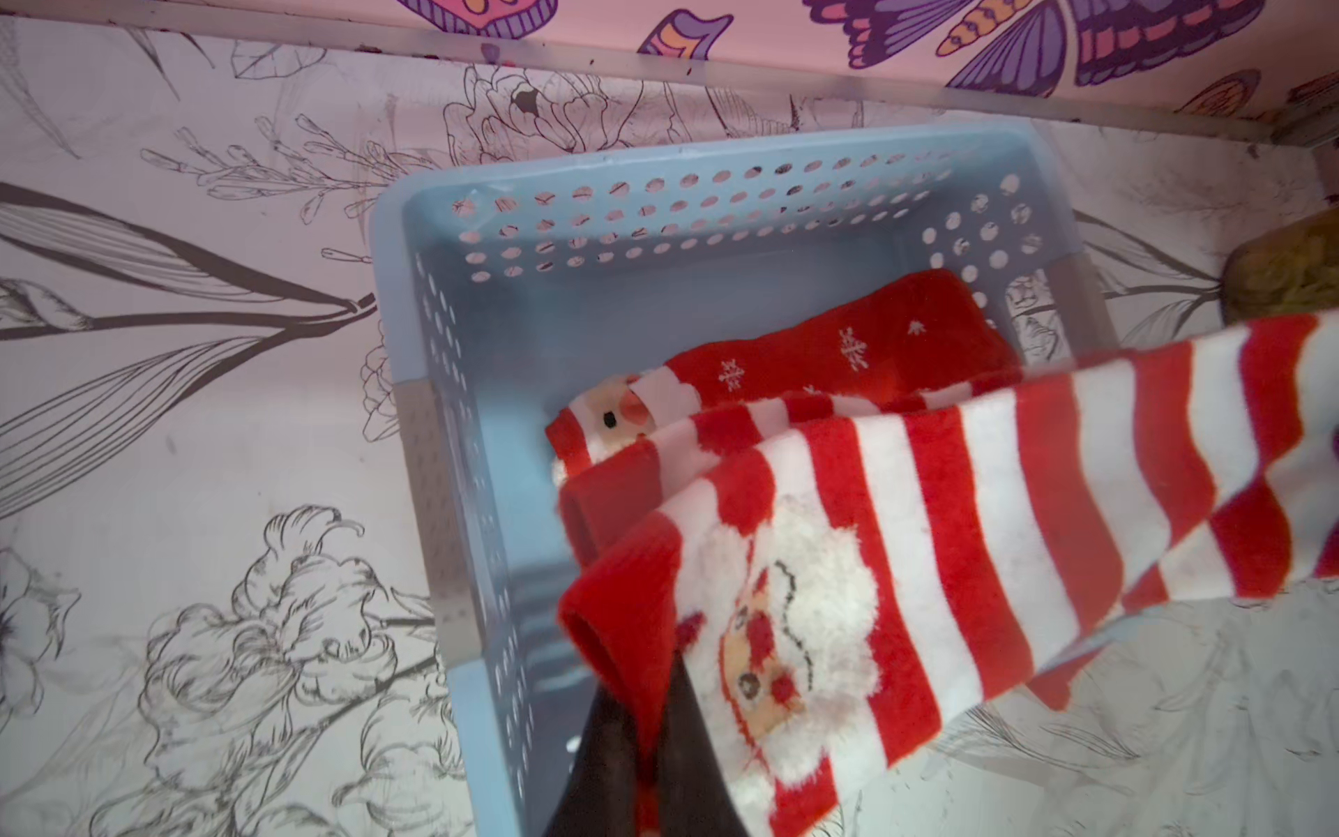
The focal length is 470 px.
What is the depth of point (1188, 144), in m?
0.383
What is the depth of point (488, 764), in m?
0.132
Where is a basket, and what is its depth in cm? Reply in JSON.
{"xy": [541, 266], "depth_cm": 22.0}
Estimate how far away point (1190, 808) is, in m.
0.279
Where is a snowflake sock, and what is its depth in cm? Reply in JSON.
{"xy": [904, 341], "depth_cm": 26.1}
